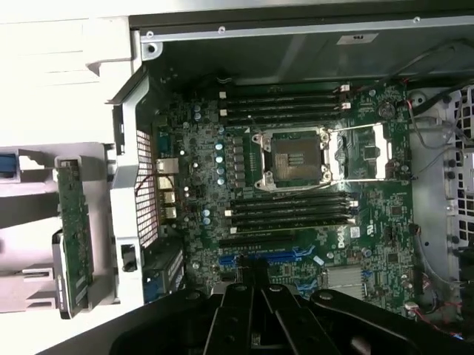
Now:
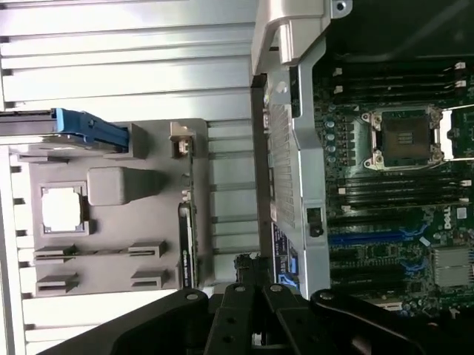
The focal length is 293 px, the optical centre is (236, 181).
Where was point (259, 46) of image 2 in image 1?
hidden
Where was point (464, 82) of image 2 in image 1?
[348, 104]
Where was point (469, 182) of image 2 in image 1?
[356, 203]
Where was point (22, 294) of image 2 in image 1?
out of view
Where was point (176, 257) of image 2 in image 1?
hidden
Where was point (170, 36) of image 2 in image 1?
[68, 61]
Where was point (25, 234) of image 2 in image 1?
out of view
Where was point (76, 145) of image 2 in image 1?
out of view
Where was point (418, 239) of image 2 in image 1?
[312, 259]
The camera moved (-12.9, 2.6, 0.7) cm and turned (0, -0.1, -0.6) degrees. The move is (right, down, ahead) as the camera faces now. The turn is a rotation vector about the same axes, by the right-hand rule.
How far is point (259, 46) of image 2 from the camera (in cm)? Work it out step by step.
Match in image 1: hidden, so can't triangulate
Estimated depth: about 24.6 cm
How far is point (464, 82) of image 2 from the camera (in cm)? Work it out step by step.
Match in image 1: (348, 104)
Lens distortion: small
Corrected for the turn = (348, 104) rotated by (0, 0.1, 0.6) degrees = (349, 105)
Shift in x = 349 - 464 = -115 px
Pixels from centre = 349 - 236 = 113 px
Depth = (focal length * move right - pixels from centre * move ahead) / shift = (293 * (-12.9) - 113 * 0.7) / (-115) = (-3779.7 - 79.1) / (-115) = -3858.8 / (-115) = 33.6 cm
